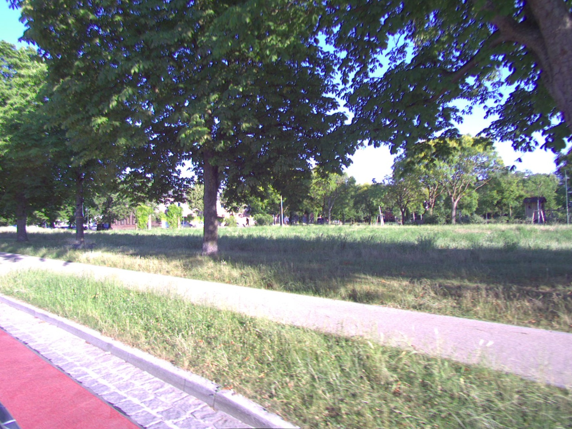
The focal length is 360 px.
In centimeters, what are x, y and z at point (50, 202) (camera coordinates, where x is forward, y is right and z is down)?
(2677, -1848, -92)

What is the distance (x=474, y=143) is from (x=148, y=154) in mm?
11599

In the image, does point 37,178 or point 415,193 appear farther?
point 415,193

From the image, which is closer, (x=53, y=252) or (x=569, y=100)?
(x=569, y=100)

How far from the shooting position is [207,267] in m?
9.99

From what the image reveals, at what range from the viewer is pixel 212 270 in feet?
31.7

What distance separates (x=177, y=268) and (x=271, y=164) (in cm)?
487

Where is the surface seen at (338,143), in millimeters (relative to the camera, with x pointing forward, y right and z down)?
(9756, 1390, -1866)

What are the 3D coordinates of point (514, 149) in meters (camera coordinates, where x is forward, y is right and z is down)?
(12.77, 7.81, -2.16)

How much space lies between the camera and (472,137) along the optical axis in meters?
13.1

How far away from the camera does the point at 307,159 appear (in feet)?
38.9

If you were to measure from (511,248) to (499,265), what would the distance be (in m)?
4.50

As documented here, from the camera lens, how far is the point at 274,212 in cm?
5365

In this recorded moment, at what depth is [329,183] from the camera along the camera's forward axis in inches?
586

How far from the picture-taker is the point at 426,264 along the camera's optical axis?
921 cm

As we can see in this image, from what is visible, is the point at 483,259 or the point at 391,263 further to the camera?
the point at 483,259

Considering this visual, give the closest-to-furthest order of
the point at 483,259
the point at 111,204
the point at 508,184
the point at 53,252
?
the point at 483,259, the point at 53,252, the point at 508,184, the point at 111,204

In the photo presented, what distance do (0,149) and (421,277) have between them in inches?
784

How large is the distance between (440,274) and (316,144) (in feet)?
19.5

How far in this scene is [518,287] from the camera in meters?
6.11

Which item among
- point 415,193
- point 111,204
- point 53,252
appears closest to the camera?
point 53,252

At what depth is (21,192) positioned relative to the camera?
24.0 m

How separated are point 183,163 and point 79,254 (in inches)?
238
